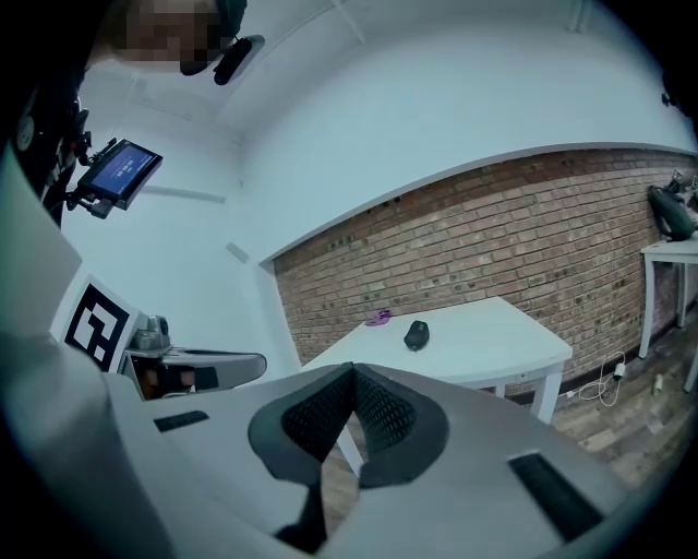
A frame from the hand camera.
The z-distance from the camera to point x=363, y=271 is 3.5 feet.
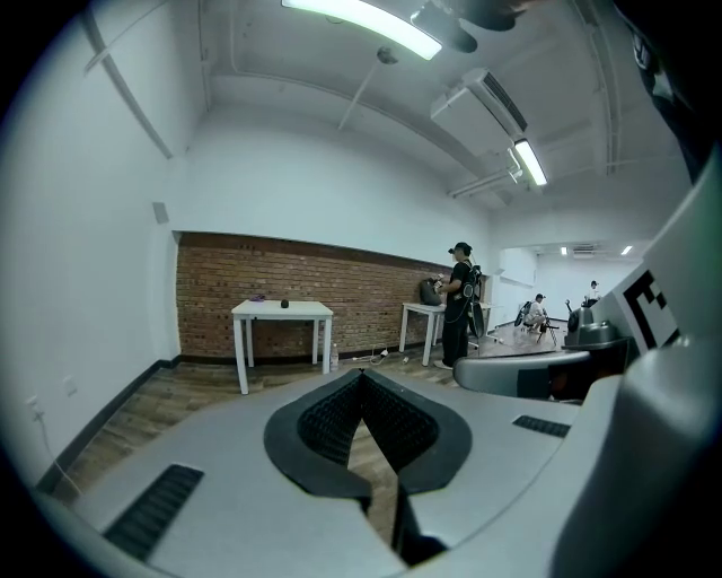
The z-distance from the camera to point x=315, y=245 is 6.4 feet.
